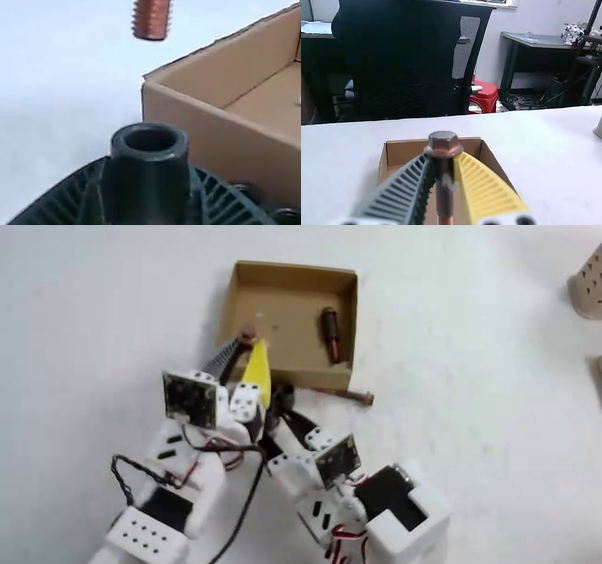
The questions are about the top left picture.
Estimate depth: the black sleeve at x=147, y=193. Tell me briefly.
Depth: 4.5 inches.
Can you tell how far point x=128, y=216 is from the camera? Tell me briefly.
Roughly 4.7 inches from the viewpoint.
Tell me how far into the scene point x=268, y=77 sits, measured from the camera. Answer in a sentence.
I'd say 11.6 inches.
